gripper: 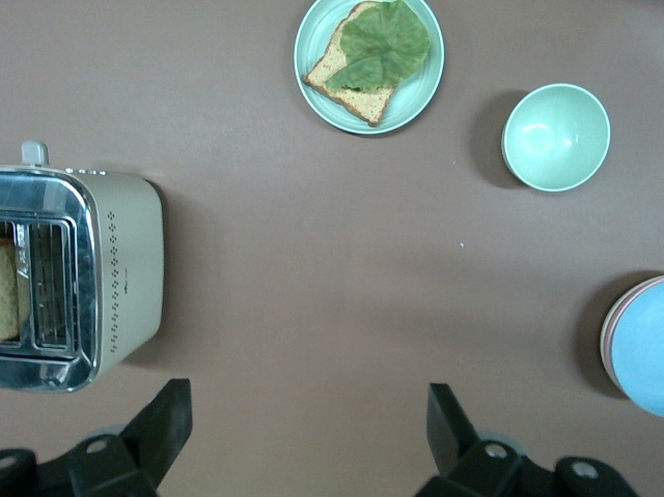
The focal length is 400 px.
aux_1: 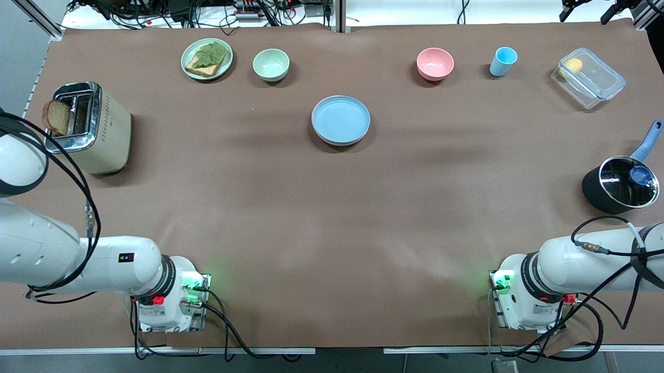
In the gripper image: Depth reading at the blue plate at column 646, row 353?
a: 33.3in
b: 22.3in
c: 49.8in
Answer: b
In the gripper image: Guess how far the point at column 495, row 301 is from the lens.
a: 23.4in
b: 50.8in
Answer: a
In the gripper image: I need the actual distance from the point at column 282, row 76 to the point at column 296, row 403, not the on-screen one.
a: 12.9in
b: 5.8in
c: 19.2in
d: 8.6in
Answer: c
